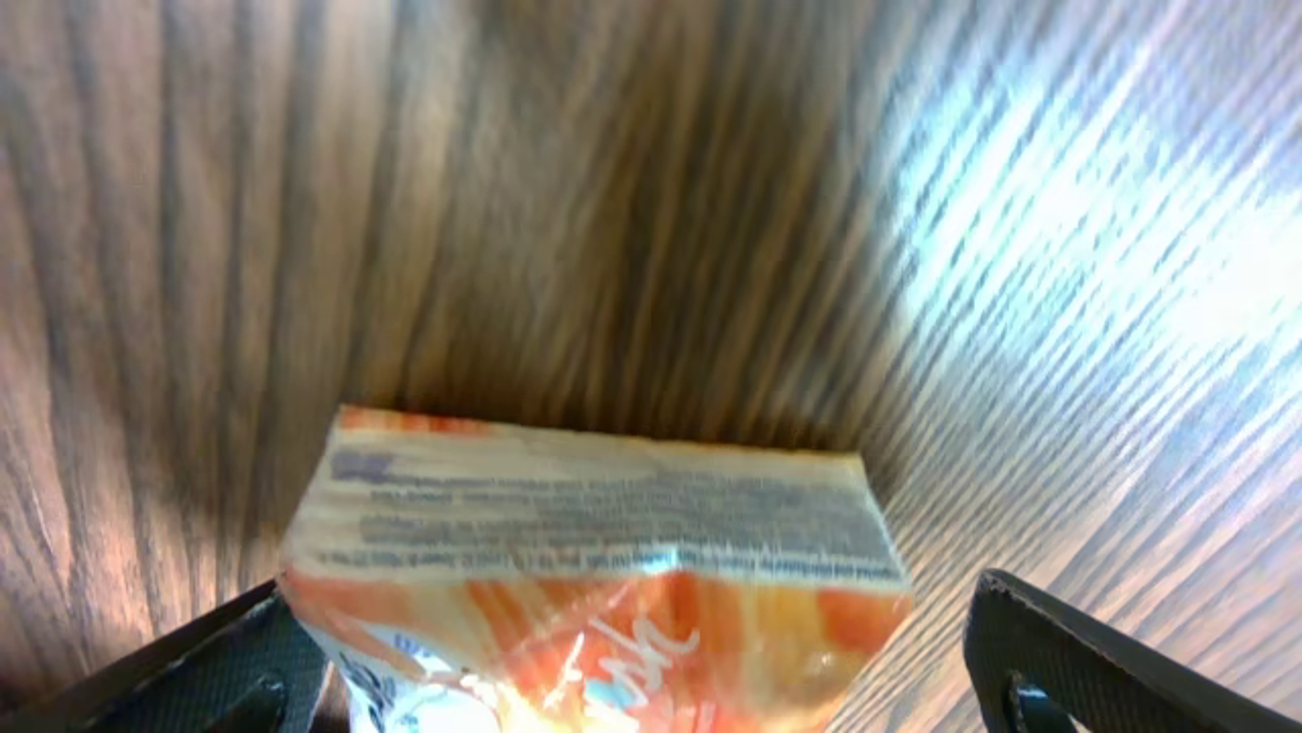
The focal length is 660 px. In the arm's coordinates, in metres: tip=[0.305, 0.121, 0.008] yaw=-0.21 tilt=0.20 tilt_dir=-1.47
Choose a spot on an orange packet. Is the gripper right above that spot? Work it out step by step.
Orange packet: pixel (550, 579)
Spot straight below the gripper: (638, 517)
Gap right in the picture ≈ -0.011 m
Gap up in the picture ≈ 0.023 m, after correcting for the viewing angle (in raw pixels, the point is below the landing spot)
Picture right, in the arm's axes = (cos(yaw), sin(yaw)) = (cos(-0.21), sin(-0.21)) = (0.978, -0.208)
Picture up, in the arm's axes = (-sin(yaw), cos(yaw)) = (0.208, 0.978)
Move = gap right * picture right + gap up * picture up = -0.011 * (0.978, -0.208) + 0.023 * (0.208, 0.978) = (-0.006, 0.025) m
Goal = tip + move = (0.305, 0.121) + (-0.006, 0.025) = (0.299, 0.146) m
Length of the move = sqrt((-0.006)^2 + 0.025^2) = 0.026 m
Lined up (within 0.02 m)? 0.026 >= 0.02, so no
